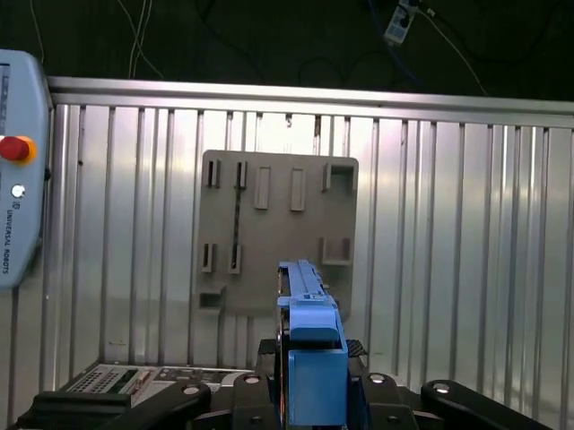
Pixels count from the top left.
Prompt: What is the true 3D distance from the spot at [508, 215] to the spot at [368, 54]? A rough figure will do. Write numbers in words.
Response: one hundred three centimetres

Prompt: Depth to the spot at [67, 258], please. A rough figure will do. Write numbers in words.
Response: forty-eight centimetres

Prompt: The spot at [196, 24] to the spot at [67, 258], how far? A rough figure will do. Write numbers in words.
Response: one hundred fourteen centimetres

Prompt: How far does the spot at [378, 275] lie from the point of view of this shot? A rough figure will do. Write numbers in words.
Response: forty-nine centimetres

Prompt: Farther one, the spot at [196, 24] or the spot at [508, 122]?
Response: the spot at [196, 24]

Prompt: Please report the distance between the lens and the spot at [295, 79]. A rough figure will do. Write numbers in words.
Response: one hundred thirty-two centimetres

